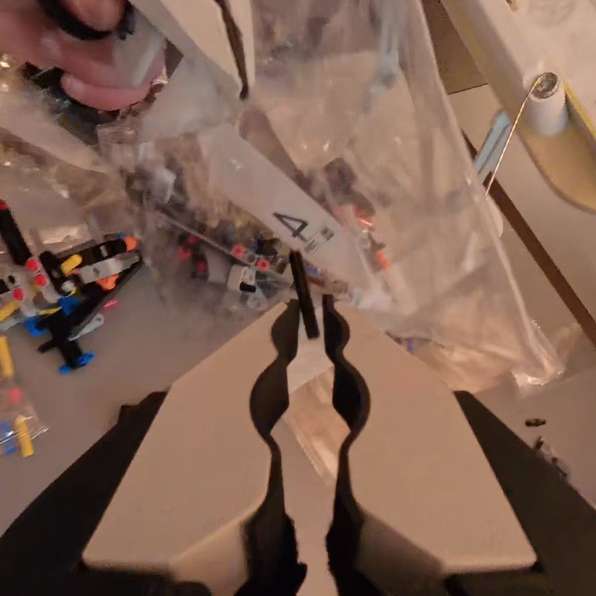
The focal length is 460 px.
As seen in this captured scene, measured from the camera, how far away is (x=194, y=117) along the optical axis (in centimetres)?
20.3

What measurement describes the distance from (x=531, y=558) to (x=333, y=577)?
0.25 meters

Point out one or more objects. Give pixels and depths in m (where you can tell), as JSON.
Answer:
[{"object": "clear bag", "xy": [357, 86]}, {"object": "thin black lego axle", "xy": [305, 295]}, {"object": "small partly built lego assembly", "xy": [55, 280], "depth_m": 0.233}]

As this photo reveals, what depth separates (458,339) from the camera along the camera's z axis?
34.5cm

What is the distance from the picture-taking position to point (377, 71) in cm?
17.9

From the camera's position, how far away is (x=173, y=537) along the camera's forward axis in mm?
63

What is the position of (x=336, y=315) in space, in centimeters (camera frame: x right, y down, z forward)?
(1.1, 0.6, 12.2)

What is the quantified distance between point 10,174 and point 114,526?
0.31 meters

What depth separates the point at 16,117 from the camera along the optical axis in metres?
0.32

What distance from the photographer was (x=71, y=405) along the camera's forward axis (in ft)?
0.88

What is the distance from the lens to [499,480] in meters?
0.07

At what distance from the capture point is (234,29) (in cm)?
18.6

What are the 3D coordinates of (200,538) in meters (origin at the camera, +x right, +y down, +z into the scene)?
(-0.014, 0.035, 0.063)
